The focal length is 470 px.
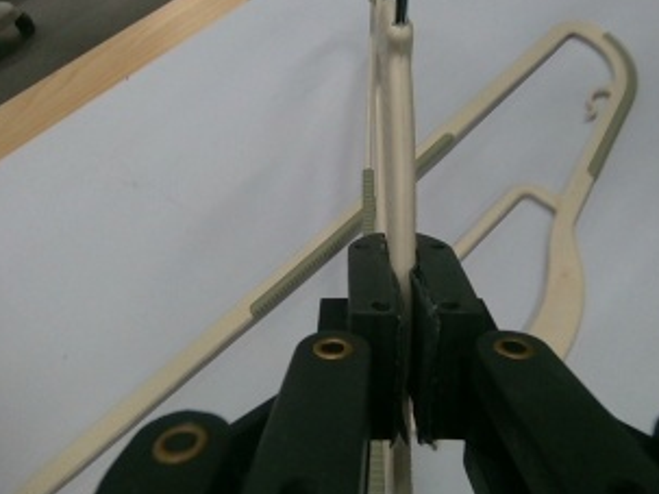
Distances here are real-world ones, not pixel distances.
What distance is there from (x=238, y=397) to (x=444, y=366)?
0.535ft

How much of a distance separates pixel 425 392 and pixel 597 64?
0.295m

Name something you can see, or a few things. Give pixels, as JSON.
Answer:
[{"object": "cream plastic hanger", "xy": [396, 138]}]

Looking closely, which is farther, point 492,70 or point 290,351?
point 492,70

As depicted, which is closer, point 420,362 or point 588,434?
point 588,434

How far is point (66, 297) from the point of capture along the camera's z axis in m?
0.261

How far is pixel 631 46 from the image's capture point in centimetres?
29.1

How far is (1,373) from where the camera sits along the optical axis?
0.243 meters

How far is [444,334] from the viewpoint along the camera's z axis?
2.86 inches

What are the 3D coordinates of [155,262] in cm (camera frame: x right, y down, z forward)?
(-9.6, 0.8, 26.4)

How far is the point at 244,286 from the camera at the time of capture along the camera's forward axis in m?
0.246

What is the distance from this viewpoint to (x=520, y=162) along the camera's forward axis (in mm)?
259

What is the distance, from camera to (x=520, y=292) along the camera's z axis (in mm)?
220

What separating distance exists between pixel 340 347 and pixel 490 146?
23.0 centimetres

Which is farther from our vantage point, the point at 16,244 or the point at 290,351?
the point at 16,244

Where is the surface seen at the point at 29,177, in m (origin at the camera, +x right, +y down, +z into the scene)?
(-0.196, -0.045, 0.314)

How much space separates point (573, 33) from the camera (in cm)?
30.4

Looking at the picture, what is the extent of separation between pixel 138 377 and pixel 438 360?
196 mm
